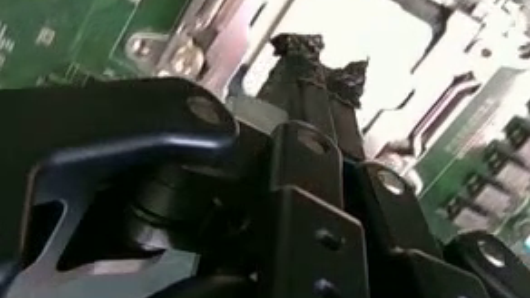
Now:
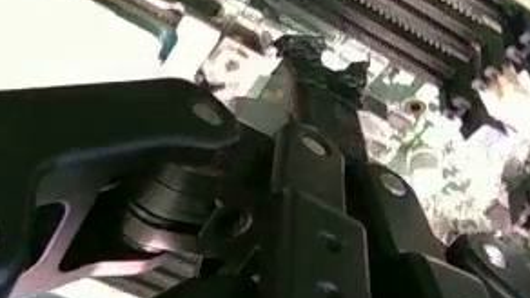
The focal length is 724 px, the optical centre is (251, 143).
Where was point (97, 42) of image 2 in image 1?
[379, 36]
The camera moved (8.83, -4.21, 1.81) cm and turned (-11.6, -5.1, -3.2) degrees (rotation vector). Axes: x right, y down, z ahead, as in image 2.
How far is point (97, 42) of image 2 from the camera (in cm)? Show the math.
Match in image 1: (379, 36)
Lens distortion: small
Corrected for the turn = (379, 36) rotated by (11.6, 5.1, 3.2) degrees = (466, -115)
Disparity in x = 466 - 97 = 369 px
Pixels from centre = 466 - 251 = 215 px
Depth = (focal length * move right - pixels from centre * move ahead) / disparity = (724 * 8.83 - 215 * 1.81) / 369 = (6392.92 - 389.15) / 369 = 6003.77 / 369 = 16.3 cm
